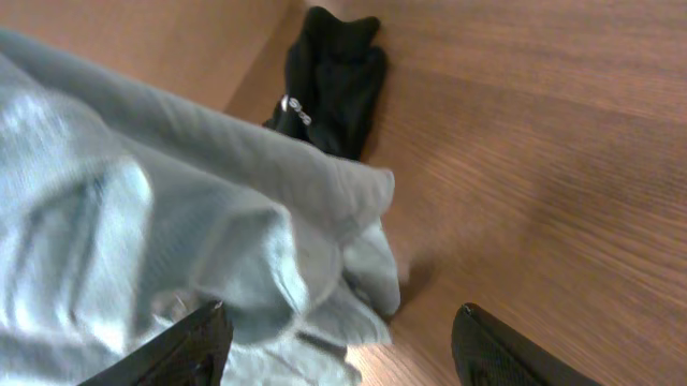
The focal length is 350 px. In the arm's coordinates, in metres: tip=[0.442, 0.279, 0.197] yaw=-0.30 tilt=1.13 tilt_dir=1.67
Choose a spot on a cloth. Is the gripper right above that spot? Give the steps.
Cloth: at (335, 71)
Where the gripper would land: (539, 370)
Gap right in the picture ≈ -0.140 m
Gap up in the picture ≈ 0.358 m
Picture right, in the arm's axes = (cos(yaw), sin(yaw)) = (cos(-0.30), sin(-0.30)) = (0.955, -0.296)
Picture up, in the arm's axes = (-sin(yaw), cos(yaw)) = (0.296, 0.955)
Move = gap right × picture right + gap up × picture up = -0.140 × (0.955, -0.296) + 0.358 × (0.296, 0.955) = (-0.028, 0.383) m
New position = tip + move = (0.442, 0.279) + (-0.028, 0.383) = (0.414, 0.662) m
Distance to move = √((-0.028)² + 0.383²) = 0.384 m
Lined up (within 0.02 m)? 0.384 ≥ 0.02, so no
